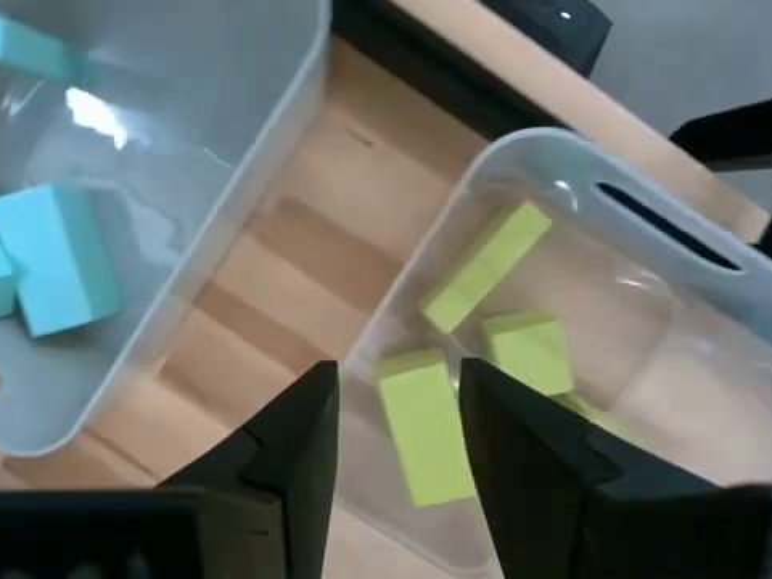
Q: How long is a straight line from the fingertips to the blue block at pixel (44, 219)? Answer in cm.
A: 18.5
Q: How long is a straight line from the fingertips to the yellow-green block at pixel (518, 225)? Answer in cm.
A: 12.1
